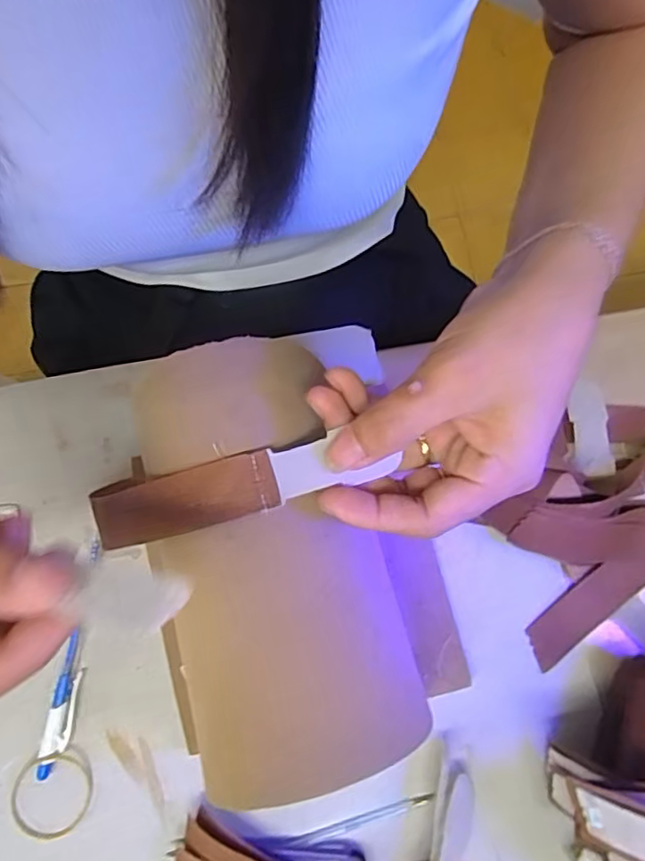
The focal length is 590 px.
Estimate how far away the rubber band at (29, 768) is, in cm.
32.1
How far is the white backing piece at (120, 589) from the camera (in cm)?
17.0
